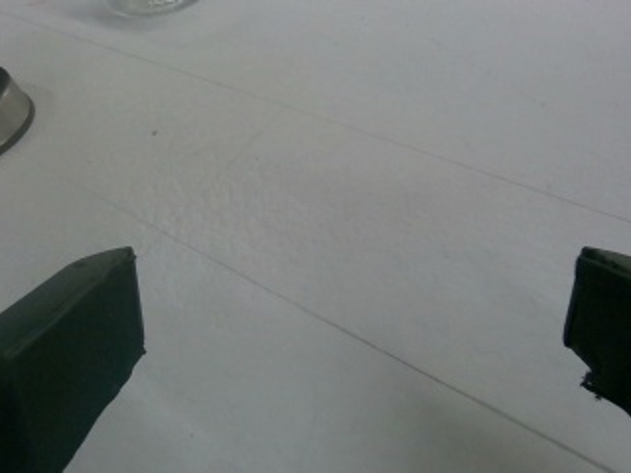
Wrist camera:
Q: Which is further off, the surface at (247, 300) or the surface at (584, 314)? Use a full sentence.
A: Of the surface at (247, 300) and the surface at (584, 314), the one farther from the camera is the surface at (247, 300).
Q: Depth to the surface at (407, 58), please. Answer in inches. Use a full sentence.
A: The estimated depth of the surface at (407, 58) from the camera is 9.6 in.
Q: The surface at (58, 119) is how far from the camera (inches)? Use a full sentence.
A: The depth of the surface at (58, 119) is 9.3 in.
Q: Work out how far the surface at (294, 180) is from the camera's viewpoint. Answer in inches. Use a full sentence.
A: Measured from the camera, the surface at (294, 180) is 7.7 in away.
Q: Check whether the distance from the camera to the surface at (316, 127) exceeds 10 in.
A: no
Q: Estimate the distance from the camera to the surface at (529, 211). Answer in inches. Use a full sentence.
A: The depth of the surface at (529, 211) is 7.0 in.
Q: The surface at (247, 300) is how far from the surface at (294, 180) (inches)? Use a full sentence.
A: A string stretched from the surface at (294, 180) to the surface at (247, 300) would measure 2.5 in.
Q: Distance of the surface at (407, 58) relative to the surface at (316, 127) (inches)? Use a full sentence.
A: The surface at (316, 127) and the surface at (407, 58) are 3.0 in apart.
